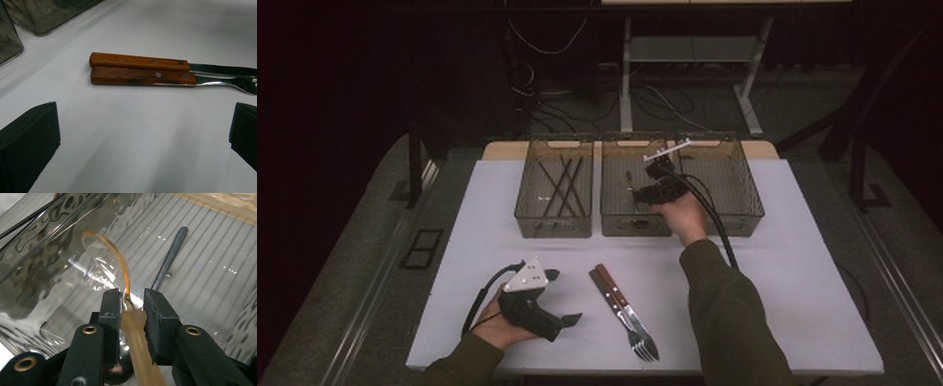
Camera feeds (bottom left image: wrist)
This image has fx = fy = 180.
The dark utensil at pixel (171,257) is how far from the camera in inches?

7.7

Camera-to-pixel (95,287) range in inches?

7.3

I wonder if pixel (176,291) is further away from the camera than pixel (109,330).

yes

